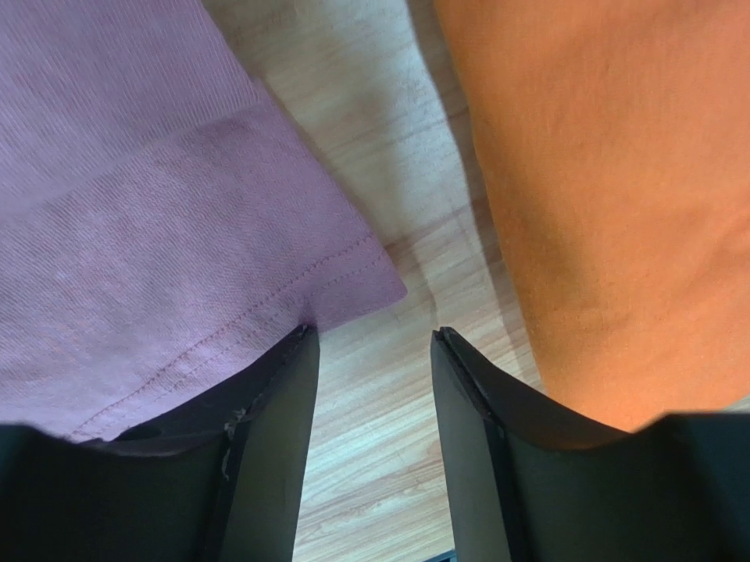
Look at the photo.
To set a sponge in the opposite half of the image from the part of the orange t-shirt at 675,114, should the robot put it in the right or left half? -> Left
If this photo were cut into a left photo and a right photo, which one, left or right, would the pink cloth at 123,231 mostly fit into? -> Left
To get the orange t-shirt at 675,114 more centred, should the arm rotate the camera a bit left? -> No
